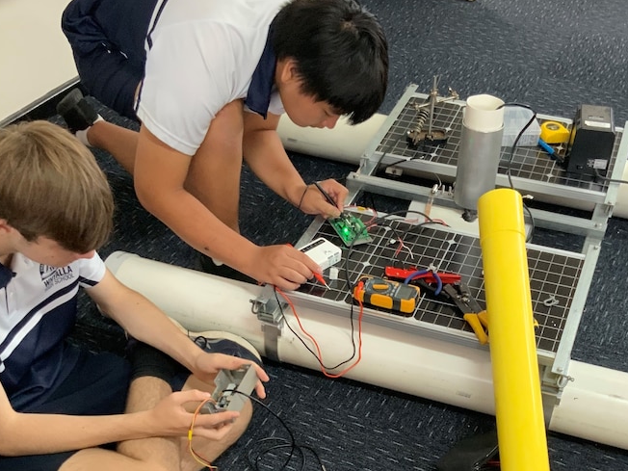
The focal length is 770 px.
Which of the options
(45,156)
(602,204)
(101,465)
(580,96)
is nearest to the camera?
(45,156)

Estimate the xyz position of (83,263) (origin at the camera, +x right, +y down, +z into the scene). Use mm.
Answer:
(-397, 48, 1339)

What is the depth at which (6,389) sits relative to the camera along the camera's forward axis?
4.22ft

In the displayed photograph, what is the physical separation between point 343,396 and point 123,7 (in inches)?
36.3

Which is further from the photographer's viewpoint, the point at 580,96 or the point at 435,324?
the point at 580,96

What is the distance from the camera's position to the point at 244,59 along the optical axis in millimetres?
1390

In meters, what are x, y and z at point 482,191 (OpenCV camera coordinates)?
(0.38, -0.10, 1.71)

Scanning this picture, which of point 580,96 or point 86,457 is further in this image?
point 580,96

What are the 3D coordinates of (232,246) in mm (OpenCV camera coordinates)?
(-160, 21, 1518)

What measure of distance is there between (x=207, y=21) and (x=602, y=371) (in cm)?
96

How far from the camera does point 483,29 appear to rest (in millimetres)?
2900

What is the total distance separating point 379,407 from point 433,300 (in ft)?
0.78

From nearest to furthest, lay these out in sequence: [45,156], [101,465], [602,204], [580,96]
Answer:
1. [45,156]
2. [101,465]
3. [602,204]
4. [580,96]

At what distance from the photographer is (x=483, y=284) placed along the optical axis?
1.53 m

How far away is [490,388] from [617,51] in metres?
1.82

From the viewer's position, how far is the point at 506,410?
4.10 feet

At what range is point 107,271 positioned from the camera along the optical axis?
56.3 inches

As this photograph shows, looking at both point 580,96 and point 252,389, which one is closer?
point 252,389

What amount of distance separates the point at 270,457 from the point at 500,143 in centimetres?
80

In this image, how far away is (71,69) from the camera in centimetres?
246

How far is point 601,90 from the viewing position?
2518 mm

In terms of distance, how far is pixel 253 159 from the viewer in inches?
71.8

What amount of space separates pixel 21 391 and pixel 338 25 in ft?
2.66
